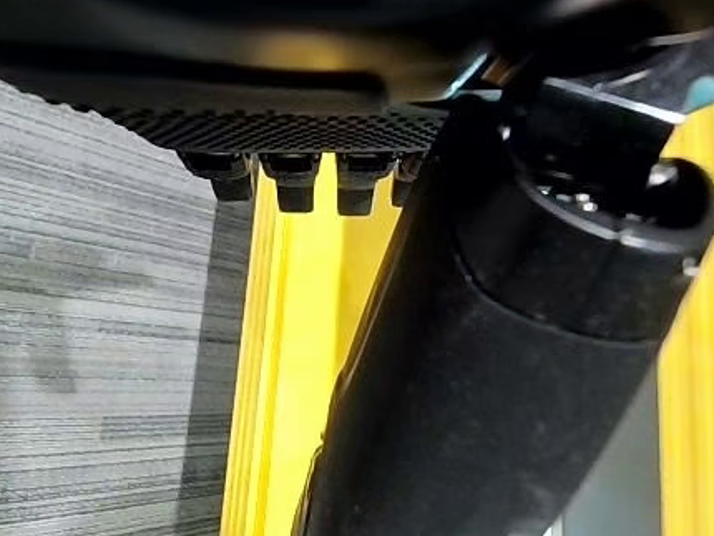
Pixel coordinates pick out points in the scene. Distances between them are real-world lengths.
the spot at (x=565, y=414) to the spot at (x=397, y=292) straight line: 0.03m
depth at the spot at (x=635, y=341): 0.07m
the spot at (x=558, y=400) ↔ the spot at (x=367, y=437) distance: 0.03m
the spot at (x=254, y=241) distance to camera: 0.56m
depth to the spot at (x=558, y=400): 0.07m
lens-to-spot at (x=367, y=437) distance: 0.08m
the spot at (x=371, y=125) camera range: 0.08m
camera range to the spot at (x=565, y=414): 0.07m
